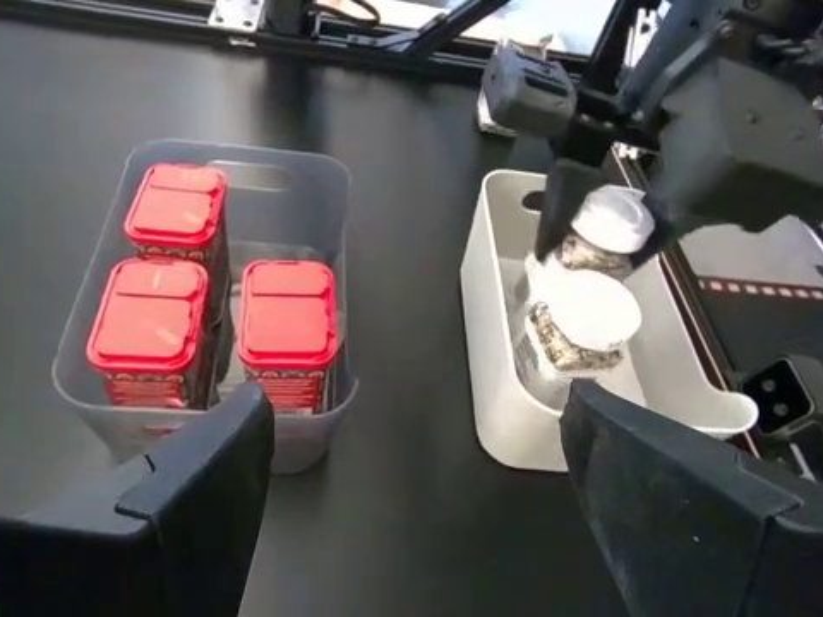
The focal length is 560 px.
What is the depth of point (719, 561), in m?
0.065
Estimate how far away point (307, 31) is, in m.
0.615
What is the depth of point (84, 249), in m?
0.397
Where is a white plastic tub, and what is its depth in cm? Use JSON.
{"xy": [659, 379], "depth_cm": 38.0}
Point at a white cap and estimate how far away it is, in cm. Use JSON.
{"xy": [612, 221], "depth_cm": 29.7}
